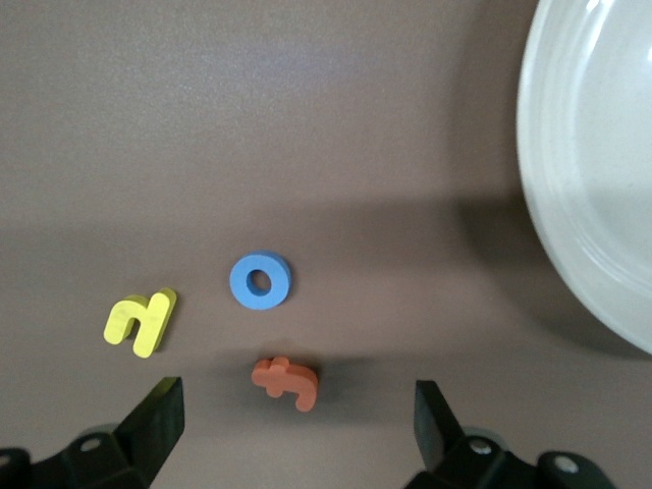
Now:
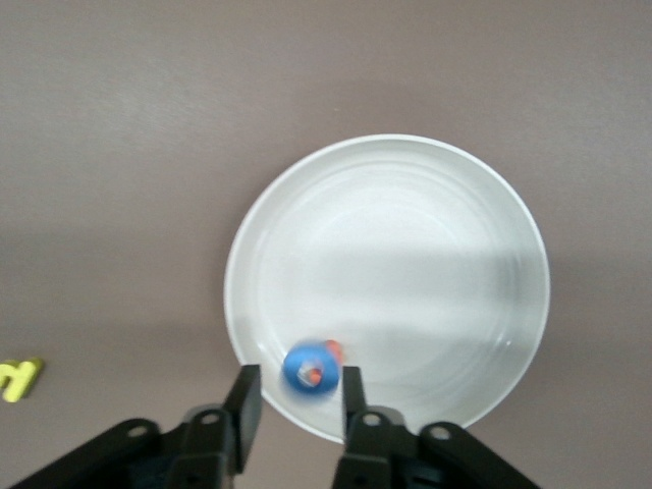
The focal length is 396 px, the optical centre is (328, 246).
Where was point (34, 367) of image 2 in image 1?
[168, 302]
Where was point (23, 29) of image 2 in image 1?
out of view
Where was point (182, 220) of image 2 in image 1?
[391, 16]
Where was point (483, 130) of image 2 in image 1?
out of view
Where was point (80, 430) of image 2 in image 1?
[245, 393]
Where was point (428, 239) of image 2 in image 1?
out of view
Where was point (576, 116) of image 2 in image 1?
out of view
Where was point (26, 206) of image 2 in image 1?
[124, 33]
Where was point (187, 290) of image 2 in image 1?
[405, 147]
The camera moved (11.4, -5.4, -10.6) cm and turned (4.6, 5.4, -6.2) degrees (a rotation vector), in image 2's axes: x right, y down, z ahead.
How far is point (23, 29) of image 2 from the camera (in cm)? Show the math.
Same point in image 1: out of view, so can't triangulate
Estimated depth ≈ 24.2 cm
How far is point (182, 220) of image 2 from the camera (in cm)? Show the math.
Same point in image 1: (391, 16)
Lens distortion: small
With the camera's turn undone = (391, 16) rotated by (-4.6, -5.4, 6.2) degrees = (373, 65)
Shift in x = 373 − 182 = 191 px
Pixels from centre = 373 − 328 = 45 px
Depth = (focal length × move right − pixels from centre × move ahead) ÷ shift = (396 × 11.4 − 45 × (-10.6)) ÷ 191 = (4514.4 − (-477)) ÷ 191 = 4991.4 ÷ 191 = 26.1 cm
